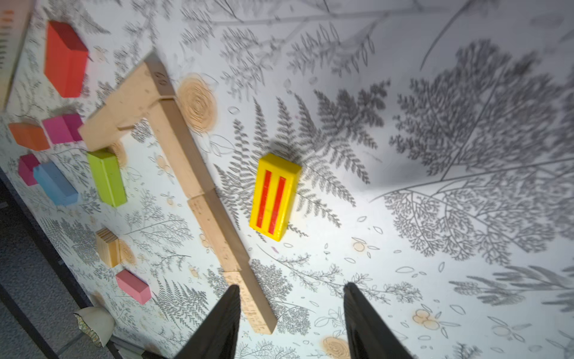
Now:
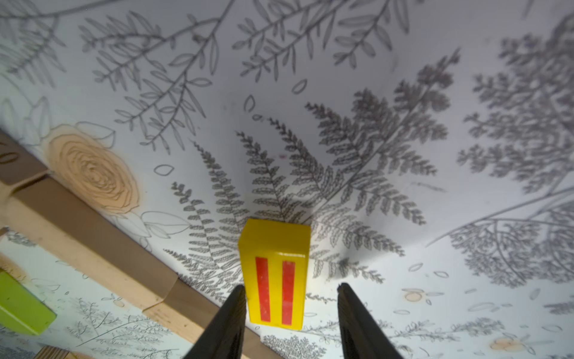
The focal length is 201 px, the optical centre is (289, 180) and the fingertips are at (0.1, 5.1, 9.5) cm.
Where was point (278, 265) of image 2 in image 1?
[276, 179]
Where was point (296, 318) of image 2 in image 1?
[277, 228]
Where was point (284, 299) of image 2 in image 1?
[274, 209]
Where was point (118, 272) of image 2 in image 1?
[188, 166]
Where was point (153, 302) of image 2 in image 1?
[197, 193]
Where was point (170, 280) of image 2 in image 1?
[210, 186]
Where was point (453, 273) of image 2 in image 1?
[385, 231]
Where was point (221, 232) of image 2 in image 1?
[250, 159]
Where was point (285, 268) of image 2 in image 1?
[280, 183]
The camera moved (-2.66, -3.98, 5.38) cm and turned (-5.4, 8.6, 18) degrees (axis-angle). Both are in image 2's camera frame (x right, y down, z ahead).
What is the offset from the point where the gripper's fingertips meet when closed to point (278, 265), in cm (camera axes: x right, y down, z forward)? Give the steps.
Match in image 1: (276, 179)
Lens distortion: small
Corrected for the turn = (276, 179) rotated by (5.4, -8.6, -18) degrees = (243, 169)
Shift in y = 169 − 265 = -96 px
Pixels from centre = 169 − 180 = -11 px
Depth = (focal length × move down − pixels from centre × move ahead) / shift = (201 × (-3.98) − (-11) × 5.38) / (-96) = (-799.98 − (-59.18)) / (-96) = -740.8 / (-96) = 7.7 cm
Right of the camera ≈ -0.4 cm
Down from the camera ≈ 3.0 cm
Offset = (right, down, depth) − fingertips = (-0.4, 3.0, 7.7) − (0.1, 5.1, 9.5) = (-0.5, -2.1, -1.8) cm
Between the fingers? no
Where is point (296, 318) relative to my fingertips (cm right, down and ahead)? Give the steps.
Match in image 1: (277, 228)
Lens distortion: small
Corrected for the turn = (277, 228) rotated by (5.4, -8.6, -18) degrees = (260, 215)
Shift in y = 215 − 318 = -103 px
Pixels from centre = 215 − 180 = 35 px
Depth = (focal length × move down − pixels from centre × move ahead) / shift = (201 × (-3.98) − 35 × 5.38) / (-103) = (-799.98 − 188.3) / (-103) = -988.28 / (-103) = 9.6 cm
Right of the camera ≈ 0.3 cm
Down from the camera ≈ 6.1 cm
Offset = (right, down, depth) − fingertips = (0.3, 6.1, 9.6) − (0.1, 5.1, 9.5) = (0.2, 1.0, 0.1) cm
Between the fingers? yes
